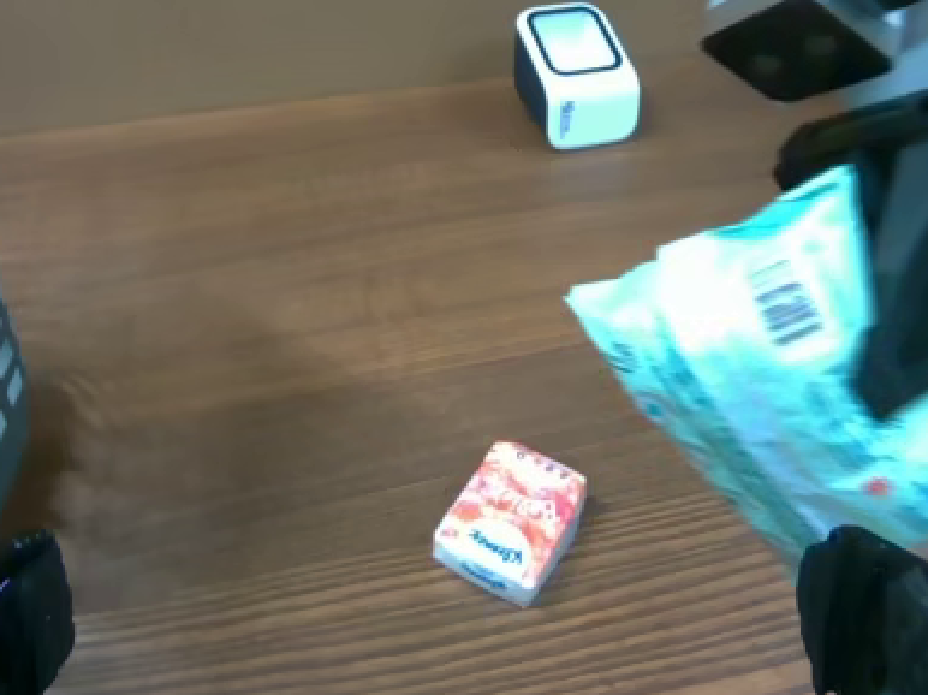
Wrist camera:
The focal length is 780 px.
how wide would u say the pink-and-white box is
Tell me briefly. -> 6 cm, roughly.
